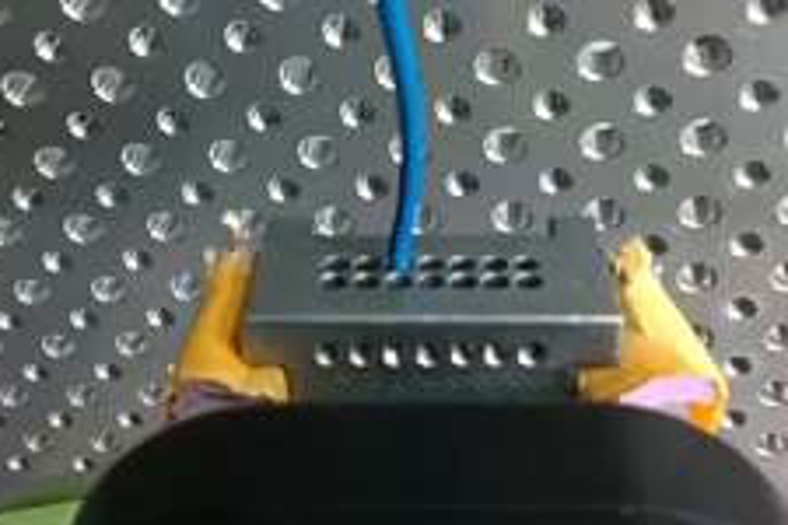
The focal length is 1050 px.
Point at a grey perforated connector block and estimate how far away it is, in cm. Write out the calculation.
Position in the image: (474, 330)
Opposite edges: (246, 311), (618, 311)
Span in pixels = 618 - 246 = 372 px
True span ≈ 4.0 cm
Distance = focal length · true span / span in pixels = 1050 · 4.0 / 372 = 11.3 cm
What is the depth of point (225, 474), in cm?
8.0
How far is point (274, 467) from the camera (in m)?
0.081
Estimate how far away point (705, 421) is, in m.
0.117
